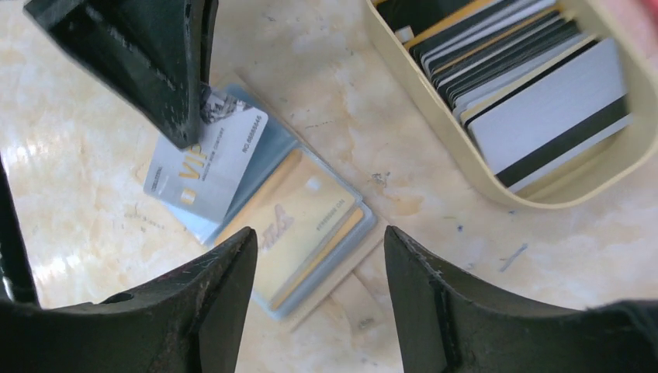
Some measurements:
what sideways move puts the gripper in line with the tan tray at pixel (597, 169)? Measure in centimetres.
16.7 cm right

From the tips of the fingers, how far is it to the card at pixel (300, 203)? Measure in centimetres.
approximately 6.9 cm

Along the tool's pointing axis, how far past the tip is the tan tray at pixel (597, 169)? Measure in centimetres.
approximately 5.9 cm

